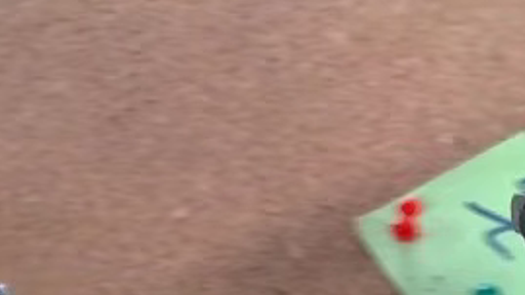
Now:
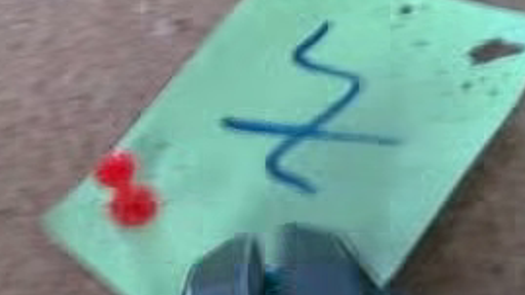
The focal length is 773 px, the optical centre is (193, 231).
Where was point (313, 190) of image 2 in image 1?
[510, 257]
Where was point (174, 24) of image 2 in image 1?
[454, 138]
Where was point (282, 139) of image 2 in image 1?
[499, 225]
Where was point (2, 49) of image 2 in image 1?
[348, 116]
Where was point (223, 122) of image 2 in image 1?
[469, 204]
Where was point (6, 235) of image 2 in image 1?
[327, 221]
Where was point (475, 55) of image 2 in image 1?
out of view
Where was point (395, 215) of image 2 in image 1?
out of view
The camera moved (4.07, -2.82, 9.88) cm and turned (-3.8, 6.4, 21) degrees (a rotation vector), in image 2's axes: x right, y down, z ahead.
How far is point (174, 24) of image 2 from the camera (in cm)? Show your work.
Same point in image 1: (454, 138)
Lens distortion: small
With the camera's turn undone = (454, 138) rotated by (3.8, -6.4, -21) degrees = (307, 19)
Disparity in x = 307 - 174 = 133 px
Pixels from centre = 307 - 193 = 114 px
Depth = (focal length * move right - pixels from centre * move ahead) / disparity = (773 * 4.07 - 114 * 9.88) / 133 = (3146.11 - 1126.32) / 133 = 2019.79 / 133 = 15.2 cm
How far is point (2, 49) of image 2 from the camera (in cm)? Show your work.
Same point in image 1: (348, 116)
Lens distortion: small
With the camera's turn undone = (348, 116) rotated by (3.8, -6.4, -21) degrees = (203, 33)
Disparity in x = 203 - 2 = 201 px
Pixels from centre = 203 - 193 = 10 px
Depth = (focal length * move right - pixels from centre * move ahead) / disparity = (773 * 4.07 - 10 * 9.88) / 201 = (3146.11 - 98.8) / 201 = 3047.31 / 201 = 15.2 cm
